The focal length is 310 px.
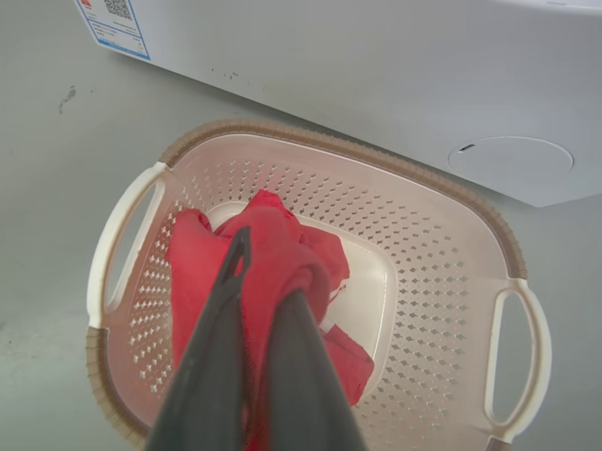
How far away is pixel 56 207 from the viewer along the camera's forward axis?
0.333m

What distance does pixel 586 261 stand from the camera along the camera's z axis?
469 millimetres

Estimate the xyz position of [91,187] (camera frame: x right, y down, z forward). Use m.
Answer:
(-0.255, -0.046, 0.346)

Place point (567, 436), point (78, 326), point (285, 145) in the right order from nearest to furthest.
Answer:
point (285, 145), point (78, 326), point (567, 436)

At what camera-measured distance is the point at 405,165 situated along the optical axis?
257mm

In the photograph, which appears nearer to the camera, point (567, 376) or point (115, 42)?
point (115, 42)

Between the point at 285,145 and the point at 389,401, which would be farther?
the point at 389,401

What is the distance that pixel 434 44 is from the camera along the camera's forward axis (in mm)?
240

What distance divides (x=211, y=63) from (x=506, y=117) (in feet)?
0.989

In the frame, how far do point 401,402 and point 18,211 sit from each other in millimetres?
471

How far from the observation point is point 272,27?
0.866ft

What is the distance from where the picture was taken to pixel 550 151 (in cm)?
32.1

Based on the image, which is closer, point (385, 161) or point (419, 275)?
point (385, 161)

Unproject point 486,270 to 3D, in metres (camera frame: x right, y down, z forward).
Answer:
(0.157, 0.038, 0.282)

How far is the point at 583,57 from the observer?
0.719 ft

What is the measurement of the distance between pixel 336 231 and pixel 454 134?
0.533ft

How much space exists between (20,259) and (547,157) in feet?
1.900

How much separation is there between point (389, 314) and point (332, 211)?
14.6 cm

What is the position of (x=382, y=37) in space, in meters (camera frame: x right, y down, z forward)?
(0.064, -0.149, 0.247)

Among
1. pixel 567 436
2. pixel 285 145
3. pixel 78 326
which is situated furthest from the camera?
pixel 567 436

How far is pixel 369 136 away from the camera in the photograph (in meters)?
0.385

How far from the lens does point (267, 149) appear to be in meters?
0.262

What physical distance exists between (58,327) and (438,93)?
0.453 metres
